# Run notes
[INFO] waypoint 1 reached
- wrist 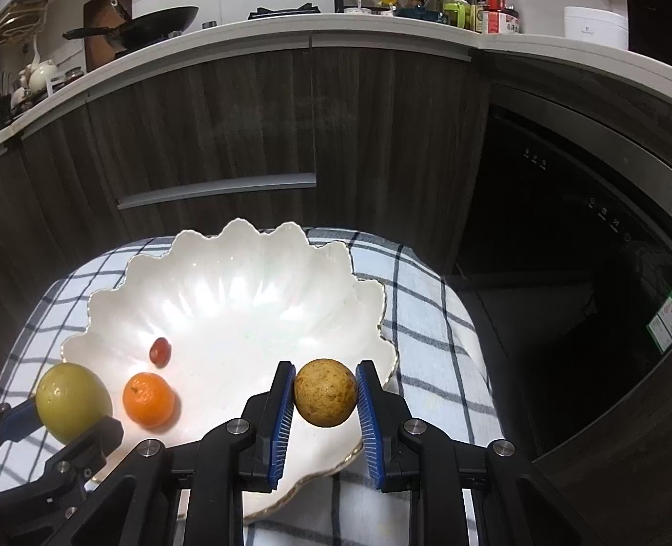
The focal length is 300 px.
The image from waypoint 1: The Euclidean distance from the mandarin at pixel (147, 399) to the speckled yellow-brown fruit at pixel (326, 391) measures 16.9 cm.
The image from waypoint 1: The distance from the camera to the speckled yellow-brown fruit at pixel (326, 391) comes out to 10.2 cm.
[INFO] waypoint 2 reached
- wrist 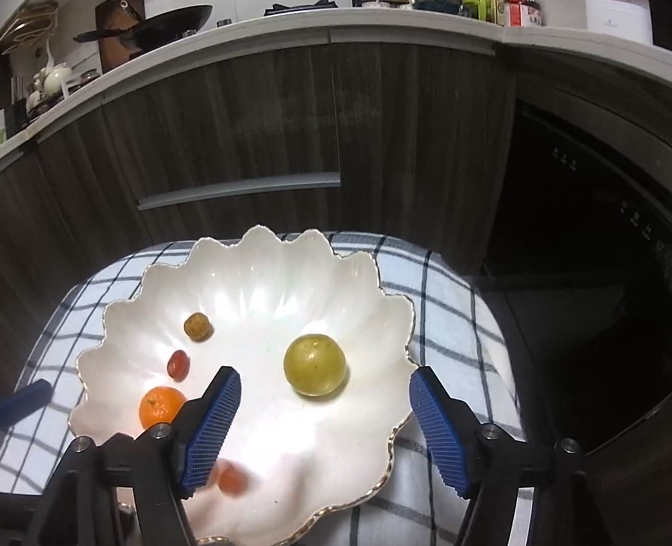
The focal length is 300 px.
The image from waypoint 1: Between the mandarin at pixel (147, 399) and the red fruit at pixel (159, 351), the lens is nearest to the mandarin.
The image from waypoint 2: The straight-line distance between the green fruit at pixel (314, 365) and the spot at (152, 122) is 71.8 cm.
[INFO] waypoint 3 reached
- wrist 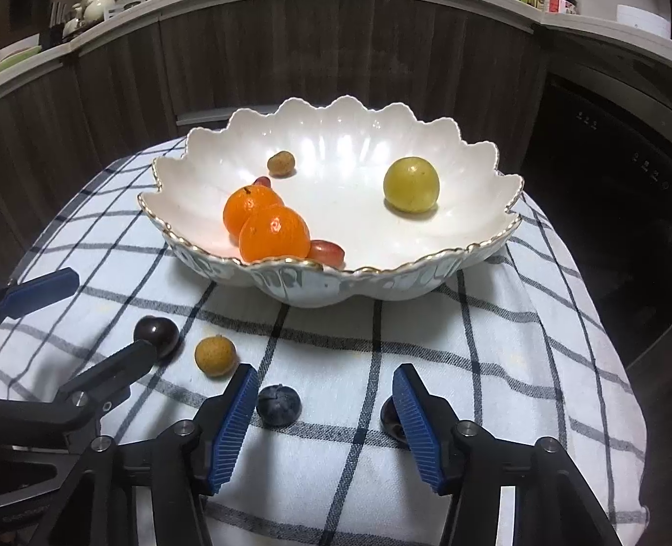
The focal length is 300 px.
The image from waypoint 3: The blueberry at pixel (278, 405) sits 13.1 cm from the camera.
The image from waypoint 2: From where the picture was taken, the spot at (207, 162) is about 65.9 cm away.
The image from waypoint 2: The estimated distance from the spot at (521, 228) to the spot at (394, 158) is 33.2 cm.
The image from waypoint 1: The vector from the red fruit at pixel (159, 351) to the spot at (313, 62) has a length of 60.6 cm.
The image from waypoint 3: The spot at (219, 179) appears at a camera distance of 25.9 cm.
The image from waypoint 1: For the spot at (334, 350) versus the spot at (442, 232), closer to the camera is the spot at (334, 350).
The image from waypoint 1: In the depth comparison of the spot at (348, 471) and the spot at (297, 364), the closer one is the spot at (348, 471).
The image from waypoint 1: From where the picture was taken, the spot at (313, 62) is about 52.5 cm away.
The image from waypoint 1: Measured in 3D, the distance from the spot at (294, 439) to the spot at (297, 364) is 7.0 cm.
